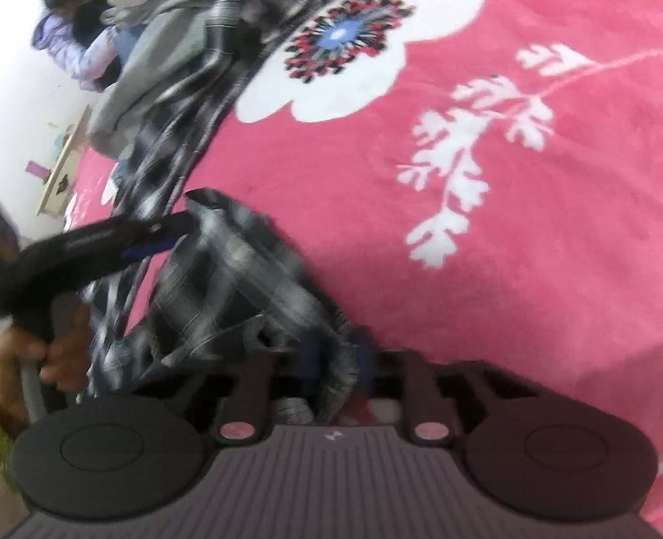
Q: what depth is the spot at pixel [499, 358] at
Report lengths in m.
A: 0.122 m
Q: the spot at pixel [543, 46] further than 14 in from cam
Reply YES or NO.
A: NO
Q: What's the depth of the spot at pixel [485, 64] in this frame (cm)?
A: 16.7 cm
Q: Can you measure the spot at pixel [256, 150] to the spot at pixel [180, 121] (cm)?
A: 13.9 cm
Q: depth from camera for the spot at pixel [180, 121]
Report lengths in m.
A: 0.325 m
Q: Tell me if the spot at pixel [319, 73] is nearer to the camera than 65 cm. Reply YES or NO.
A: YES
